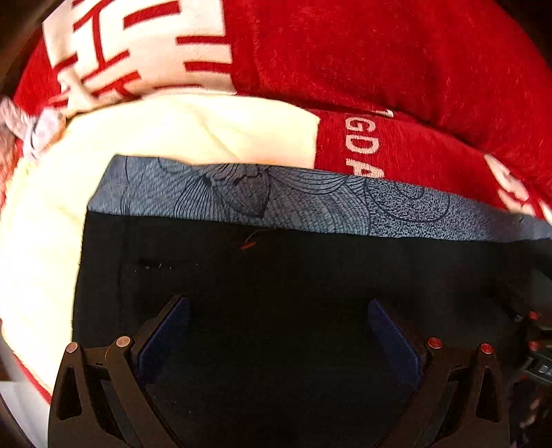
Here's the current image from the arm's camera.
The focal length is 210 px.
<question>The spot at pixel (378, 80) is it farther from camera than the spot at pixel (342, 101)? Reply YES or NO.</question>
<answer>NO</answer>
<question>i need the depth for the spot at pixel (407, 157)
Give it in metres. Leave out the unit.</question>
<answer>0.162</answer>
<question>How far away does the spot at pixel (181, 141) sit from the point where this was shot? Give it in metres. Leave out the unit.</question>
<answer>0.161</answer>
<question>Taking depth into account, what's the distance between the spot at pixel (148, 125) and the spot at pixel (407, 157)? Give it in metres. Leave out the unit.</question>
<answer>0.259</answer>
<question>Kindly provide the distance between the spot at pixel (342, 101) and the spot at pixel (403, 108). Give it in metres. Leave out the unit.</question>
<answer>0.071</answer>
